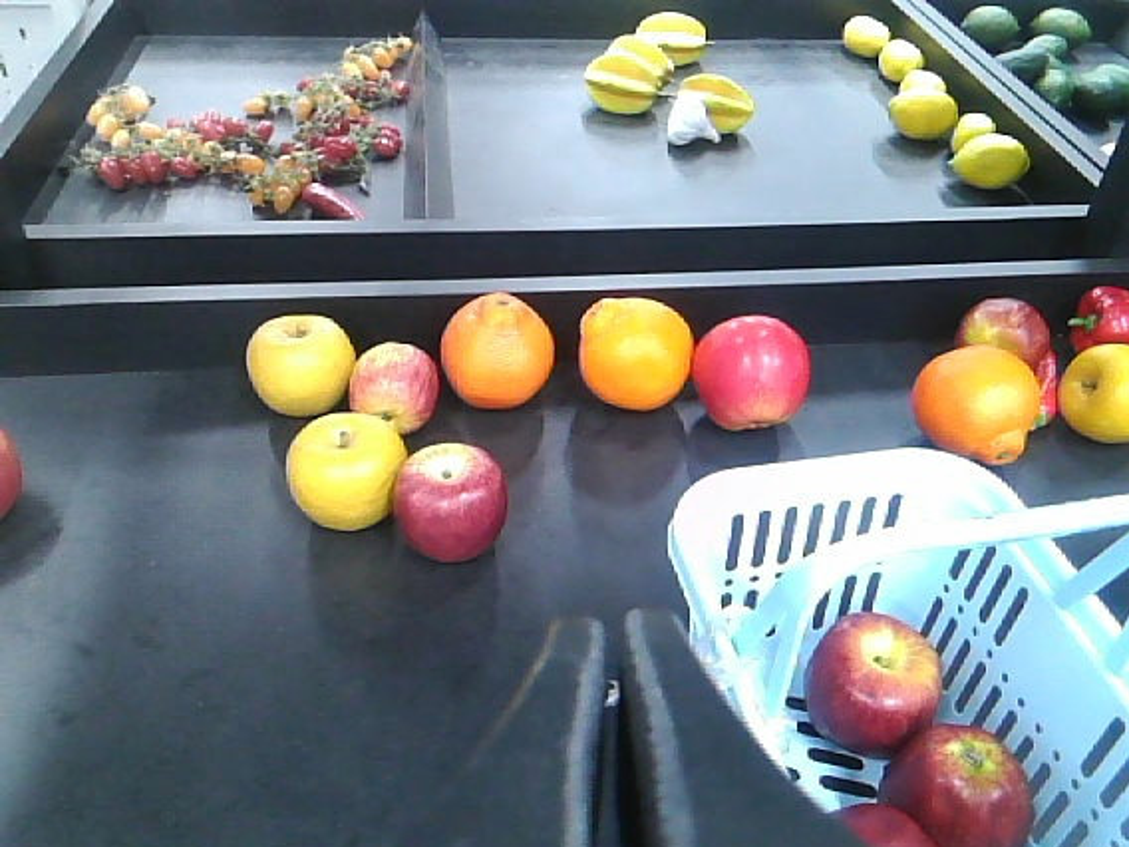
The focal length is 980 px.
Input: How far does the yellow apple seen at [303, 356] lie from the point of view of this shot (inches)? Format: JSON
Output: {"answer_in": 29.4}
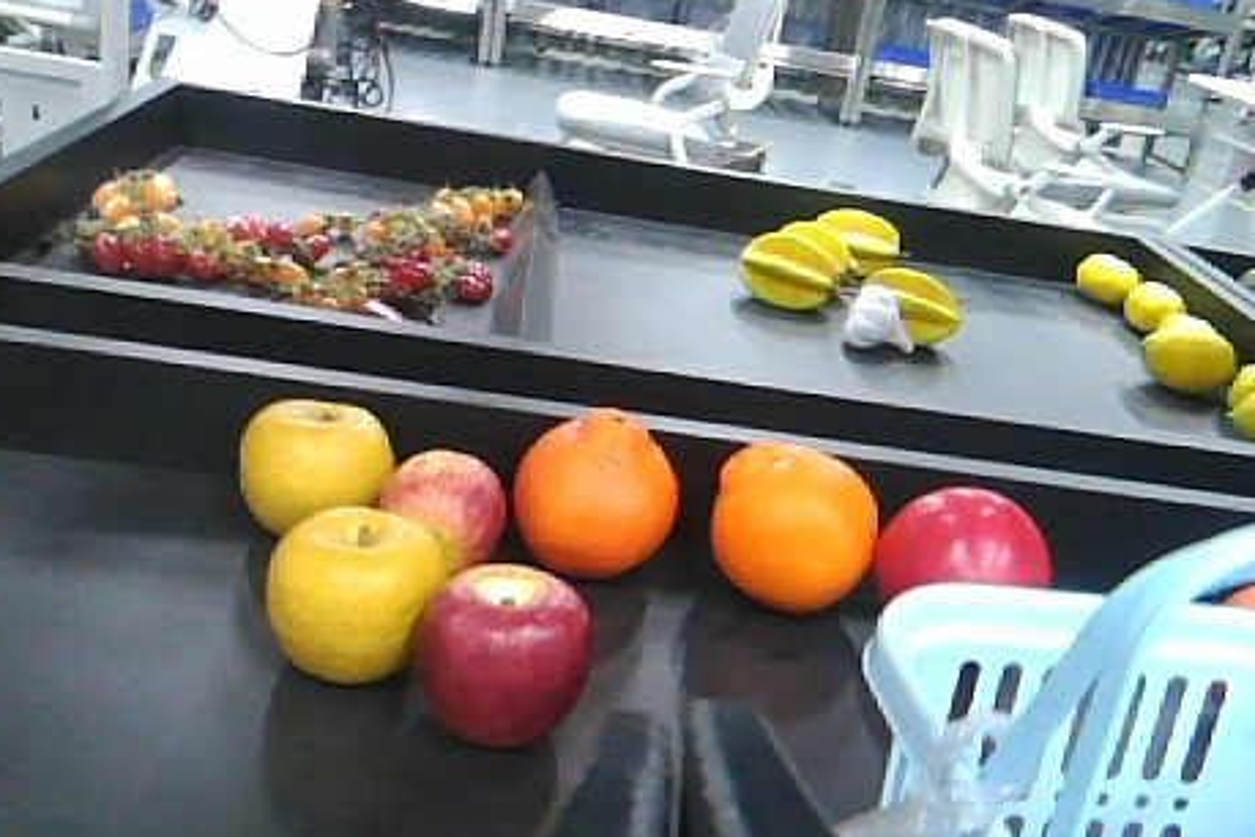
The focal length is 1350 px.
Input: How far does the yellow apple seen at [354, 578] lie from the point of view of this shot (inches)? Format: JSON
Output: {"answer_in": 23.6}
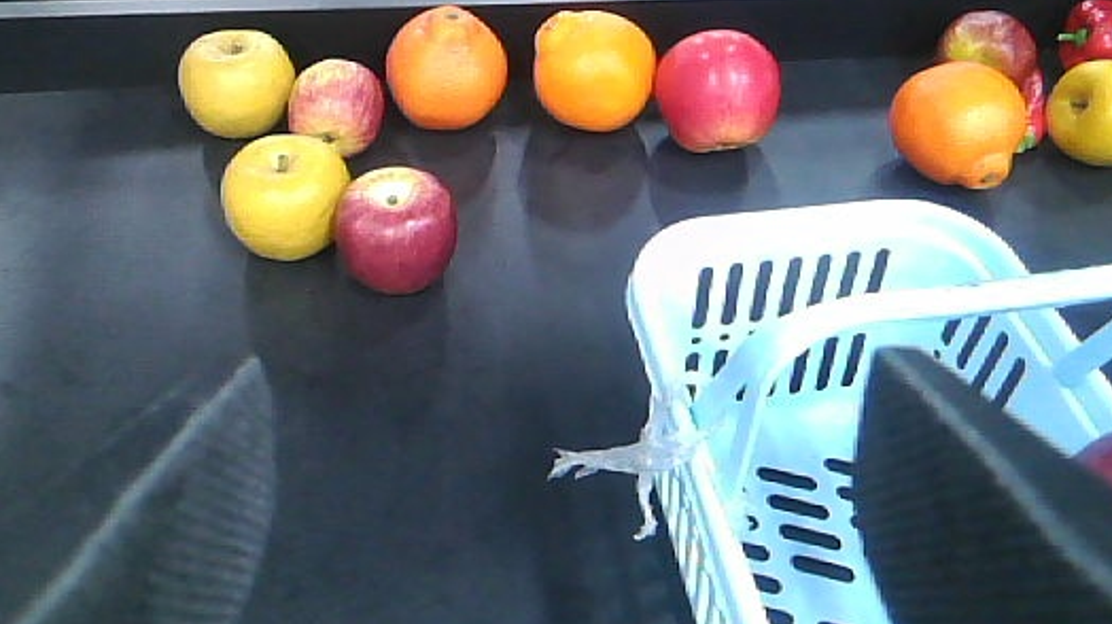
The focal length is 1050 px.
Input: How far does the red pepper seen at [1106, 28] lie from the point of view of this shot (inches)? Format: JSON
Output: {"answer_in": 33.8}
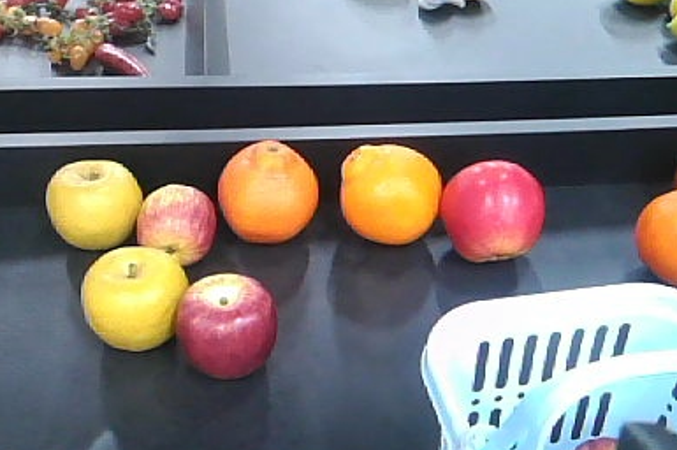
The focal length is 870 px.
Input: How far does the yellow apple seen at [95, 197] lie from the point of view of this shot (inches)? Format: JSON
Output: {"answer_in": 29.3}
